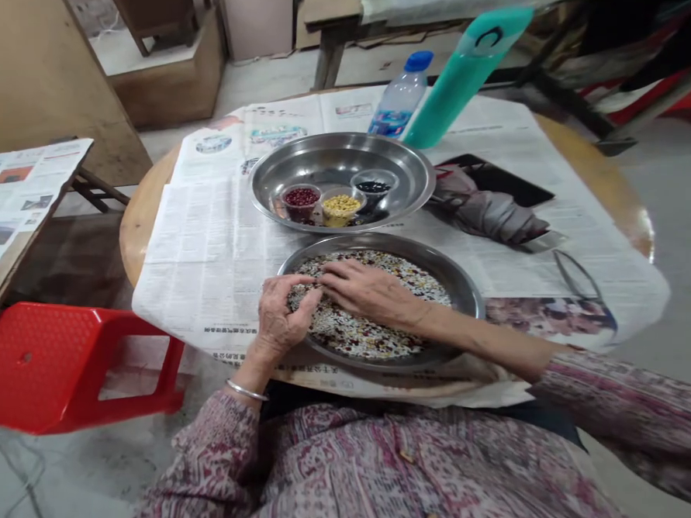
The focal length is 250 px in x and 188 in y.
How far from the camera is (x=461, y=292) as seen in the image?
43.0 cm

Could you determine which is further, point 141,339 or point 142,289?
point 141,339

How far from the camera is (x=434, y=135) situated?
1.949ft

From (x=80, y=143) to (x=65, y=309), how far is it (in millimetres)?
812

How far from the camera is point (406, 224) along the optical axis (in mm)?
504

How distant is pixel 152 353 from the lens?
2.371 feet

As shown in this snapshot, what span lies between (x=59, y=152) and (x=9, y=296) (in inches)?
27.15

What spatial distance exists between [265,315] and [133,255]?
1.047 ft

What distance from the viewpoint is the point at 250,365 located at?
295mm

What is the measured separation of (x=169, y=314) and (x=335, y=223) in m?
0.344

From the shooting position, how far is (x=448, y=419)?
432mm

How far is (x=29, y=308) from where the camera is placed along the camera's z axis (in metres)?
0.322

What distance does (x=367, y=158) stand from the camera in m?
0.470

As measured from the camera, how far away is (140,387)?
0.656 metres

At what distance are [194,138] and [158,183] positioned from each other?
20.4 centimetres

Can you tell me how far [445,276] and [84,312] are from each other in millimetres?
669

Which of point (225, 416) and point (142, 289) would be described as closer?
point (225, 416)

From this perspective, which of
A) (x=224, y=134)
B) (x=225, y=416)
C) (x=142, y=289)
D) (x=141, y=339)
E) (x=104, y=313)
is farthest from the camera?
(x=141, y=339)

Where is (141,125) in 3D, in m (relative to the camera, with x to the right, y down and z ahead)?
(-1.356, -1.298, 1.378)

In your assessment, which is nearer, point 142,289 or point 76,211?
point 142,289

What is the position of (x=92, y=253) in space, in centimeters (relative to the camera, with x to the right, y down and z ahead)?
(-118.8, -4.1, 85.4)

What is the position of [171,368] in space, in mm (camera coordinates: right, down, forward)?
(-483, 443, 602)

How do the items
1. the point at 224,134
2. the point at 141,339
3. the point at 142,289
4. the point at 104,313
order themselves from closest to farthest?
1. the point at 142,289
2. the point at 104,313
3. the point at 224,134
4. the point at 141,339
